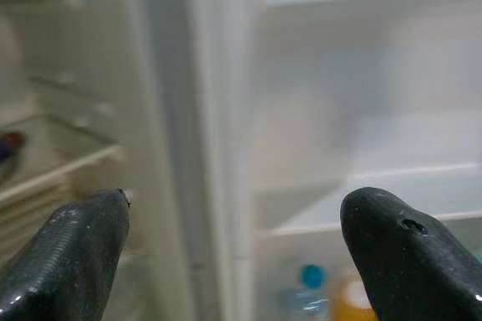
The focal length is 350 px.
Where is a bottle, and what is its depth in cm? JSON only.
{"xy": [306, 304], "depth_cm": 44.5}
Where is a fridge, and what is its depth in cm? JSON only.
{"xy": [238, 107], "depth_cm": 24.3}
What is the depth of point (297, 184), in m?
0.374
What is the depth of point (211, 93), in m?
0.285
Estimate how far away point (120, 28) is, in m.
0.317
